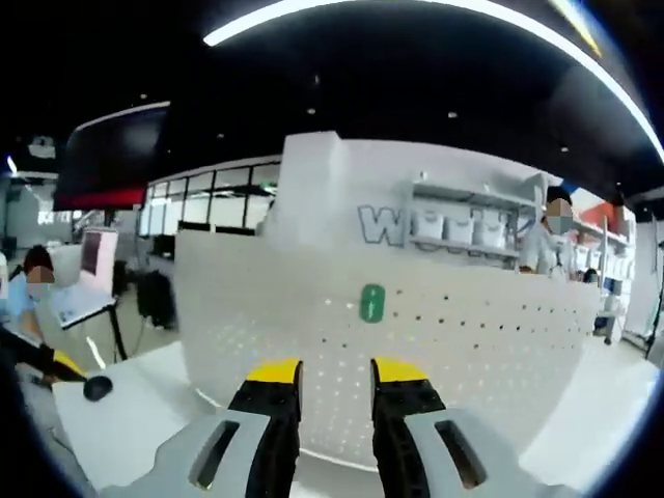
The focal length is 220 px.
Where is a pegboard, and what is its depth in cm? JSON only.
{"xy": [488, 343], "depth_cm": 19.5}
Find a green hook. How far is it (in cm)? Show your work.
Pixel: (370, 304)
Opposite edges: (370, 323), (373, 283)
Apparent size = sqrt((373 - 370)**2 + (323 - 283)**2) = 40 px
True size ~ 4.5 cm
Distance from the camera = focal length * true size / apparent size = 220 * 4.5 / 40 = 24.8 cm
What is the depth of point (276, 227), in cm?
272.4
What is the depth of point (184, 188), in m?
4.19
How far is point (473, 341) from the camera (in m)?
0.20
